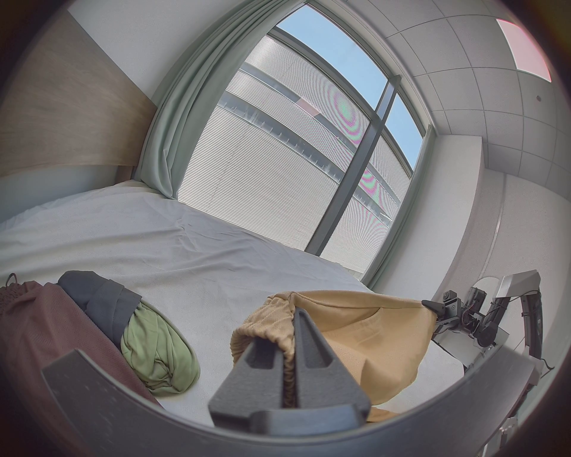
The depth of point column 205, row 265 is 0.44 meters.
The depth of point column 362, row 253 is 1.77 meters.
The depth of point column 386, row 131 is 1.37 meters.
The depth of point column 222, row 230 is 0.83 meters.
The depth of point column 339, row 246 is 1.58 meters.
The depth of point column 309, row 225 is 1.49 meters.
